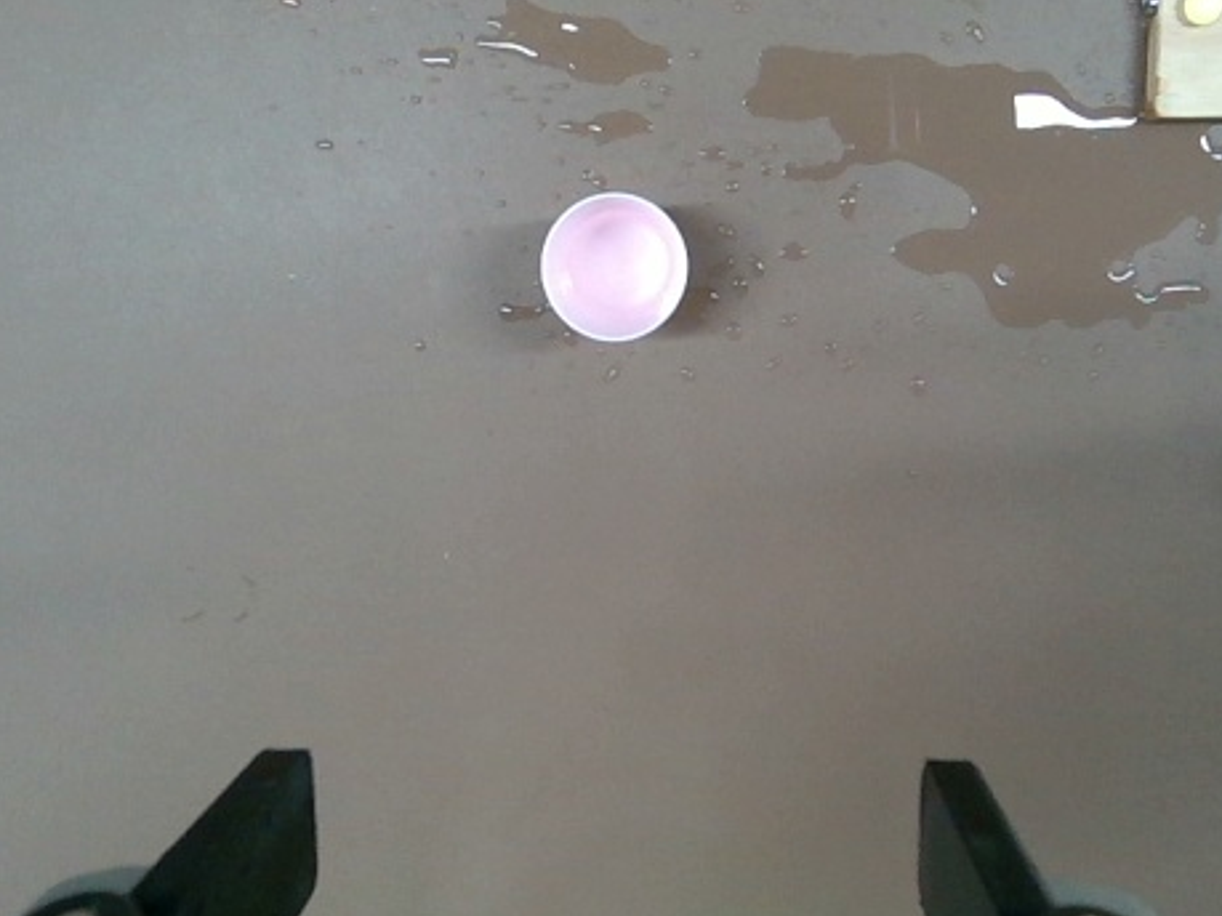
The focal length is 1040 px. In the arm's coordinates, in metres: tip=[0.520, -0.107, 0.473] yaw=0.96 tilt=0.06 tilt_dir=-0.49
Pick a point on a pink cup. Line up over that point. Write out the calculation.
Pink cup: at (613, 256)
Where the gripper would land: (662, 411)
Error right in the image: about -0.024 m
Error up in the image: about 0.095 m
Image right, in the arm's axes = (cos(yaw), sin(yaw)) = (cos(0.96), sin(0.96)) = (0.574, 0.819)
Image up, in the arm's axes = (-sin(yaw), cos(yaw)) = (-0.819, 0.574)
Move = error right * image right + error up * image up = -0.024 * (0.574, 0.819) + 0.095 * (-0.819, 0.574) = (-0.092, 0.035) m
Goal = tip + move = (0.520, -0.107) + (-0.092, 0.035) = (0.428, -0.072) m
Distance to move = sqrt((-0.092)^2 + 0.035^2) = 0.098 m
Lined up before the move (within 0.02 m)? 0.098 >= 0.02, so no
